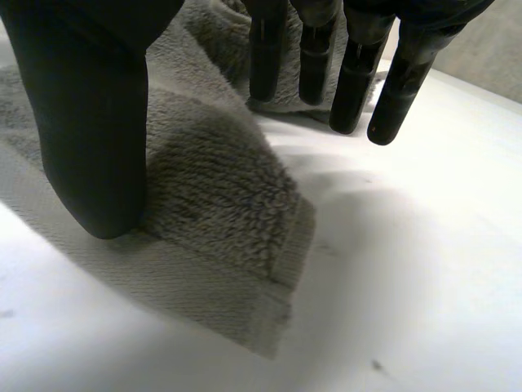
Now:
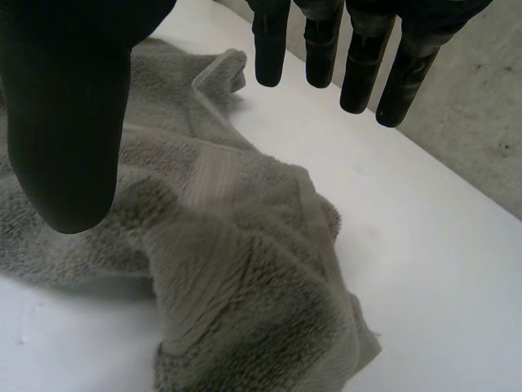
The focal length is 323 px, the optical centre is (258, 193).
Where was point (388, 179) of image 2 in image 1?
out of view
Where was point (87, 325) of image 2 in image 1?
out of view
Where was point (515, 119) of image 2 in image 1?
out of view
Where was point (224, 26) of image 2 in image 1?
[459, 90]
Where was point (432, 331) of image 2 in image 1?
out of view
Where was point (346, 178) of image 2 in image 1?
out of view
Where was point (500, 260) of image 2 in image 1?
out of view
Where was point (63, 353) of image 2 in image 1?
out of view
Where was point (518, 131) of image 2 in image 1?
out of view
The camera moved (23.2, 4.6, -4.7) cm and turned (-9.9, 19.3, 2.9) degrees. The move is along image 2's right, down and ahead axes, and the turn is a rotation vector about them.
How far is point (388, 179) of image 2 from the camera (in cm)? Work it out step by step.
Same point in image 1: out of view, so can't triangulate
Depth ≈ 42.5 cm
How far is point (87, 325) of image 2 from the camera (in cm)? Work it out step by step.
Same point in image 1: out of view, so can't triangulate
Depth ≈ 15.7 cm
